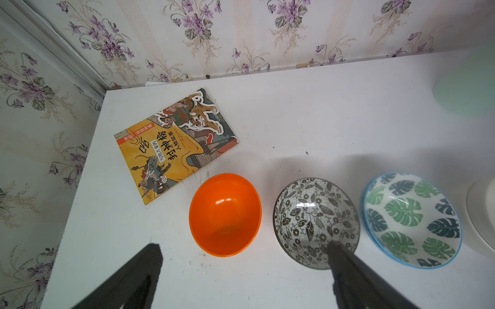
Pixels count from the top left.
Question: The illustrated book and the black-white leaf bowl located at column 316, row 219: which one is nearer to the camera?
Answer: The black-white leaf bowl

Question: In the real world, how wide is the illustrated book?
Answer: About 23.0 cm

Question: Distance of the orange bowl located at column 225, row 214 from the lens?
Answer: About 30.7 cm

